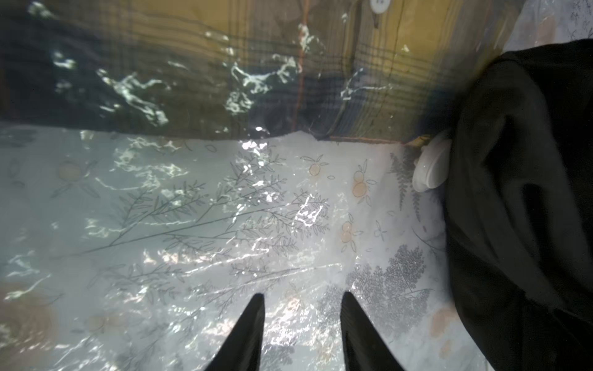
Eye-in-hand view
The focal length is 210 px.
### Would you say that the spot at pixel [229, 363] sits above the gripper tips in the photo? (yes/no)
No.

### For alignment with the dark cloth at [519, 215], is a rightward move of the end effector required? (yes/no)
Yes.

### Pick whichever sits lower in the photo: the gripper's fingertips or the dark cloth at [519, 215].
The gripper's fingertips are lower in the photo.

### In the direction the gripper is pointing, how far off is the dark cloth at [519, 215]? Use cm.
Looks like 4.4 centimetres.

